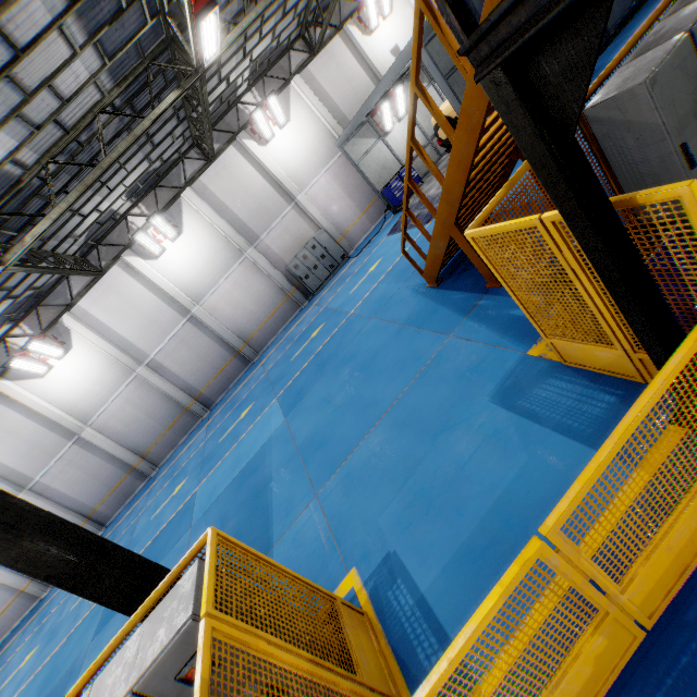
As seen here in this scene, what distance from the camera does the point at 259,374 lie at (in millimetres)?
16422

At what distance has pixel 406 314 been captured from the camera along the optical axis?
29.7ft

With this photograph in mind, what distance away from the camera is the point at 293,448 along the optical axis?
8.59 m

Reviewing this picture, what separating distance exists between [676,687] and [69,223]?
17796 mm

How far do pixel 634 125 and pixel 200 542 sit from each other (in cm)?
604

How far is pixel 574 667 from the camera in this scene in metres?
2.28

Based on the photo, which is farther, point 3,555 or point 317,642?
point 3,555

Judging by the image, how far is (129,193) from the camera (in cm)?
1514

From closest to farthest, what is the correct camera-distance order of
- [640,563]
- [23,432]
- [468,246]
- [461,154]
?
[640,563], [461,154], [468,246], [23,432]

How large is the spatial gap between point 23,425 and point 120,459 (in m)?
4.41

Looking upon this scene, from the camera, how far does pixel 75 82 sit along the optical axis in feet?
27.0

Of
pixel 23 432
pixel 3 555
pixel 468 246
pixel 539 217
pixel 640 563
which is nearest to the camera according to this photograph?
pixel 640 563

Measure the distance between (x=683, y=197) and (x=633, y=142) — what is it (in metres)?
2.44

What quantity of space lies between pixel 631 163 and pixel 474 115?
182 centimetres

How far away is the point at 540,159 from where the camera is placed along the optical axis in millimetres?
2090

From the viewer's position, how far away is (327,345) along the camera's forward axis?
12.0m

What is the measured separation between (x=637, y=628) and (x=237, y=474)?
30.8 feet

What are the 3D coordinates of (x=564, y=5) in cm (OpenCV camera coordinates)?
(90, -142, 145)

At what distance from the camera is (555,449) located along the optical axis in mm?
3854

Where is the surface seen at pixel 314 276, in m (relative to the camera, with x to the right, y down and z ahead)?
(-1.86, -3.92, 18.88)

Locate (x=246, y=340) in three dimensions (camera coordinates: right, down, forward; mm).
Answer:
(-5542, -445, 18969)

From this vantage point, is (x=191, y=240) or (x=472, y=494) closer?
(x=472, y=494)

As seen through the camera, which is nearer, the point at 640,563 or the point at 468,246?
the point at 640,563
